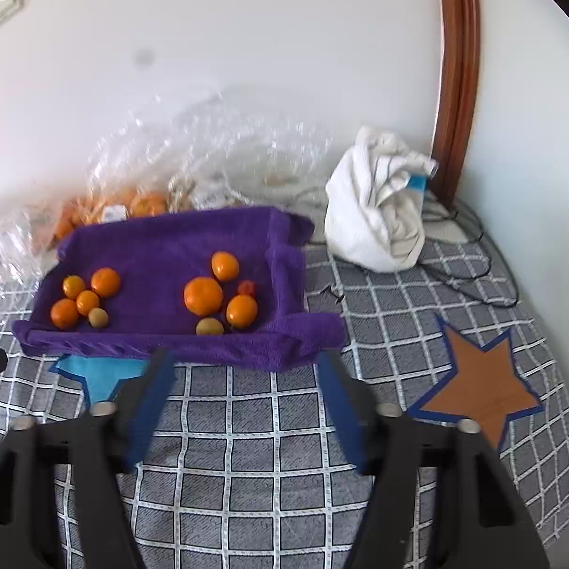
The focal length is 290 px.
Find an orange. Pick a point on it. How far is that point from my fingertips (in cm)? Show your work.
Where the fingertips would meet: at (248, 359), depth ≈ 12.9 cm
Orange: at (202, 293), depth ≈ 30.2 cm
Forward = object depth - fingertip depth = 30.2 - 12.9 = 17.3 cm
Right of the fingertips ≈ -4.7 cm
Down from the fingertips ≈ -2.2 cm
Distance = sqrt(forward^2 + right^2 + down^2) = sqrt(17.3^2 + (-4.7)^2 + (-2.2)^2) = 18.1 cm
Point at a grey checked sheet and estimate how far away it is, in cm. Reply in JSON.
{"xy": [244, 479], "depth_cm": 20.6}
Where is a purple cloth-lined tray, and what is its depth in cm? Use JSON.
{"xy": [155, 253], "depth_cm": 40.1}
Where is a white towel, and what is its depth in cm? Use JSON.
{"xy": [373, 228], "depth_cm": 30.4}
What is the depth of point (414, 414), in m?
0.214
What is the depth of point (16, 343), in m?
0.324
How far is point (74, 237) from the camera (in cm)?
40.8
